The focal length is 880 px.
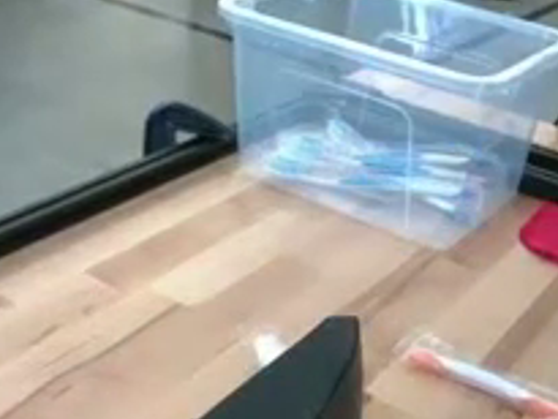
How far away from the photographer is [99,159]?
8.594 ft

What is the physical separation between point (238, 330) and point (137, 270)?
0.315 feet

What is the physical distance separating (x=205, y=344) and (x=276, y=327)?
48 millimetres

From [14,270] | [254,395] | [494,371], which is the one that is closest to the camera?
[254,395]

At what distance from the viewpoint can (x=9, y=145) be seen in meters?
2.663

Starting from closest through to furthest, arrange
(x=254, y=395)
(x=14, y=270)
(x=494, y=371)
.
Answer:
(x=254, y=395) → (x=494, y=371) → (x=14, y=270)

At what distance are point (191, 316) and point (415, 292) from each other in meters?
0.157

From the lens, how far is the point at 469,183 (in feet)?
2.155

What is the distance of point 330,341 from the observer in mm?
100

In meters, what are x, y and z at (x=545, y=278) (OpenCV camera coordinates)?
(0.202, 0.052, 0.647)

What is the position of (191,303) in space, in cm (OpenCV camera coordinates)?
(-5.5, 6.2, 59.9)

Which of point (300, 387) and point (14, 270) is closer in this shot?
point (300, 387)

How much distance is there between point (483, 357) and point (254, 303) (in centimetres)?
15.7

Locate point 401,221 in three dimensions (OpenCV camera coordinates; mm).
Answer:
(100, 10, 701)

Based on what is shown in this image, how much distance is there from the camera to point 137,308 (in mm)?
589

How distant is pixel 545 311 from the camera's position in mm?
610

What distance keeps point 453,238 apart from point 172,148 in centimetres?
25.8

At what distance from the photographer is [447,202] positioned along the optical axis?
67.2 cm

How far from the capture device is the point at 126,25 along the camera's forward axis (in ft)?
11.994

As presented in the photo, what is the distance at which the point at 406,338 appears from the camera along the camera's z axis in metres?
0.574

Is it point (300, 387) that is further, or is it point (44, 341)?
point (44, 341)

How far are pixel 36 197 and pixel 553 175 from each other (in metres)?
1.858

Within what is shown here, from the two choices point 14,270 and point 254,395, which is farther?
point 14,270
